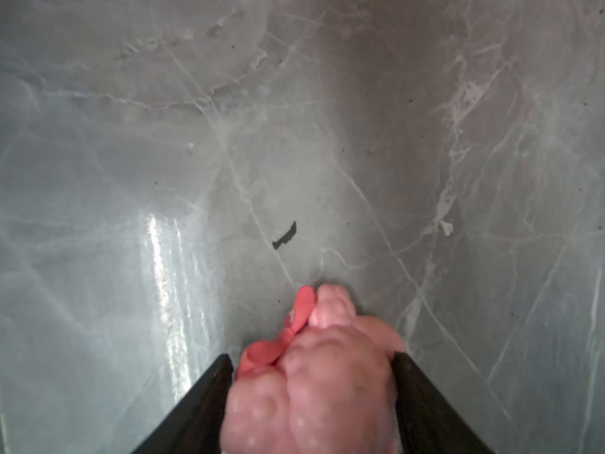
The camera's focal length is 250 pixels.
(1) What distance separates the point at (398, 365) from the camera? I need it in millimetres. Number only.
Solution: 87
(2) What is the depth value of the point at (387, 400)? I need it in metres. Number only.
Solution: 0.081
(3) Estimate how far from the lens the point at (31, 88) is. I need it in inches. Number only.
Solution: 4.3
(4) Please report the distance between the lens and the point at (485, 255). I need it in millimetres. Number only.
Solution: 126
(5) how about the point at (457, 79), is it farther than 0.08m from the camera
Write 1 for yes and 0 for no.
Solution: 1
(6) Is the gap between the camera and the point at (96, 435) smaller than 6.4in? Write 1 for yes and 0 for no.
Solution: 1
